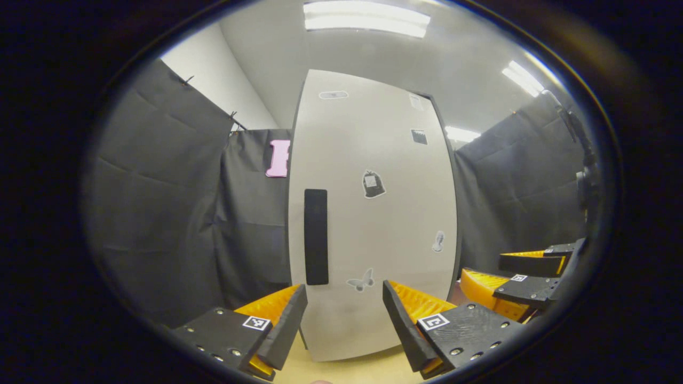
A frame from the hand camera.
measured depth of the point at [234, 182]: 95 cm
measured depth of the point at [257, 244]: 87 cm
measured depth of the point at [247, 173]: 99 cm
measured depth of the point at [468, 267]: 85 cm
